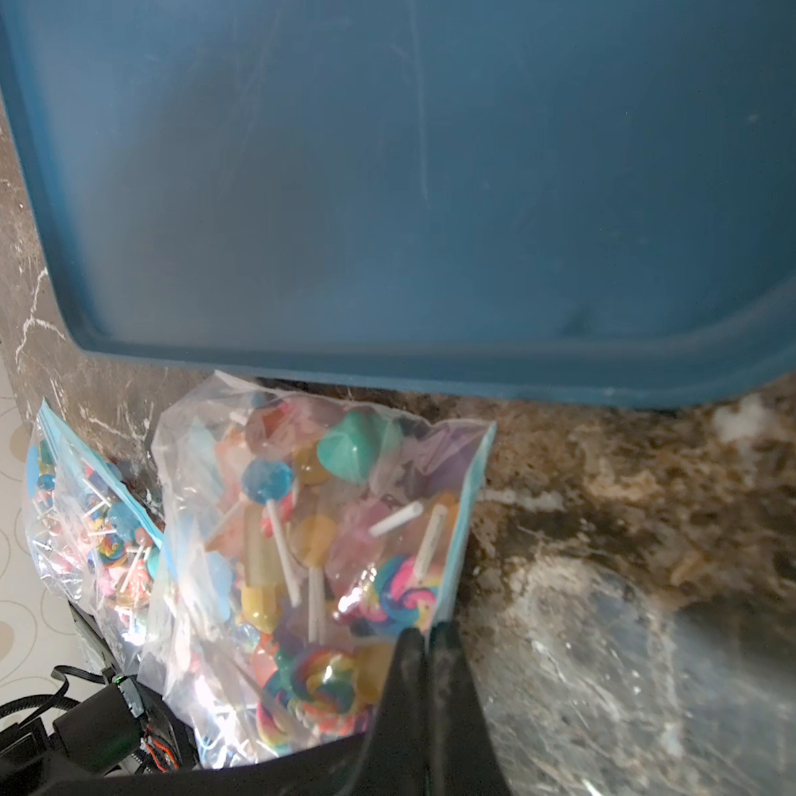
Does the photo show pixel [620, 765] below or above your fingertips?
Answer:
below
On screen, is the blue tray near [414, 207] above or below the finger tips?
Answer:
above
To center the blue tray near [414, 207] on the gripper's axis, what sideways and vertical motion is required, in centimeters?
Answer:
0.4 cm left, 7.8 cm up
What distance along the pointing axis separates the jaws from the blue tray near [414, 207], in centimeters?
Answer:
around 5.1 cm
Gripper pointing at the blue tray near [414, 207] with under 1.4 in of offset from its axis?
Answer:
no
